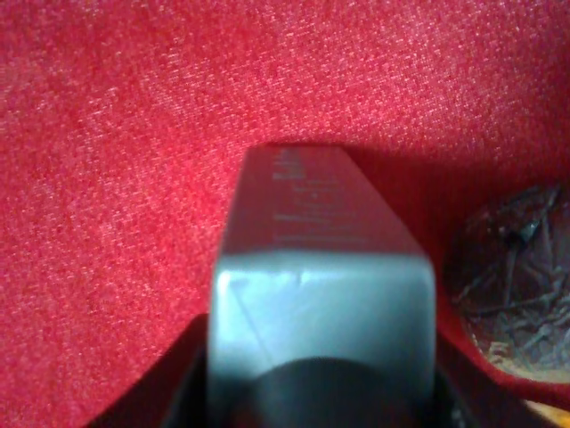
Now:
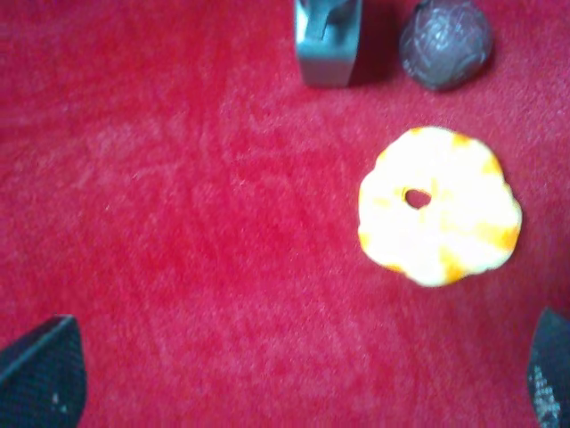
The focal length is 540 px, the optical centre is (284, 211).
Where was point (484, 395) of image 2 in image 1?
out of view
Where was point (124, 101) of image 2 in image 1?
out of view
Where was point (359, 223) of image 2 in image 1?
out of view
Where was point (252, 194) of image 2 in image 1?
out of view
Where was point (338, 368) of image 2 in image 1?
out of view
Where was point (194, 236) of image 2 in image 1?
out of view
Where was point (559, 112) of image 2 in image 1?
out of view
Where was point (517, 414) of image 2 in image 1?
out of view
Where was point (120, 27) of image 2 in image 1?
out of view
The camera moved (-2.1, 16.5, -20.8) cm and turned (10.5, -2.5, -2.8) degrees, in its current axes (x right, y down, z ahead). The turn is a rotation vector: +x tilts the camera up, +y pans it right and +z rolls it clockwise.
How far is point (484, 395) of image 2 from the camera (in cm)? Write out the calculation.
Match in image 1: out of view, so can't triangulate
Depth by eye ≈ 40.4 cm
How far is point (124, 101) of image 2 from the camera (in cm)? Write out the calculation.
Match in image 1: out of view, so can't triangulate
Depth by eye ≈ 40.6 cm
